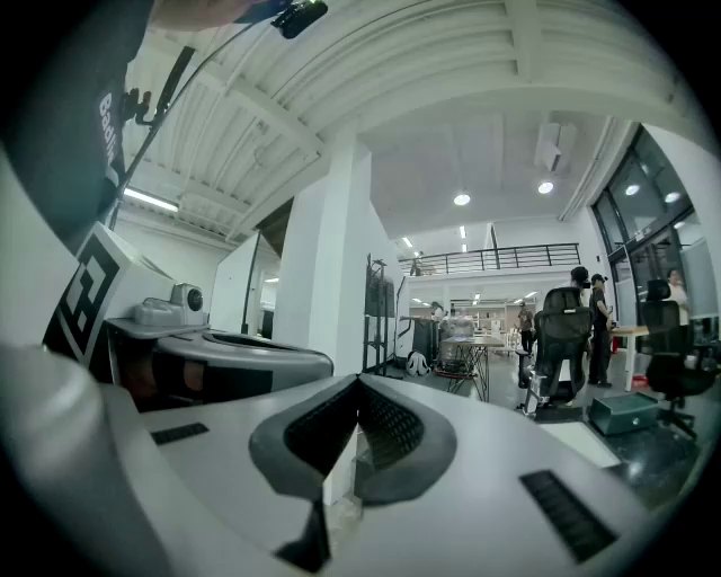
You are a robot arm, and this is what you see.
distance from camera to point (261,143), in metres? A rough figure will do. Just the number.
1.2
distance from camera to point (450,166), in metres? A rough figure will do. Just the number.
4.0
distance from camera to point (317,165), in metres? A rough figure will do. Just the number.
1.4
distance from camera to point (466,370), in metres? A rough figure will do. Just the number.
2.4
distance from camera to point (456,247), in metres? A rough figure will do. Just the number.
6.9
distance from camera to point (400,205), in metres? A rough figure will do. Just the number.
5.7
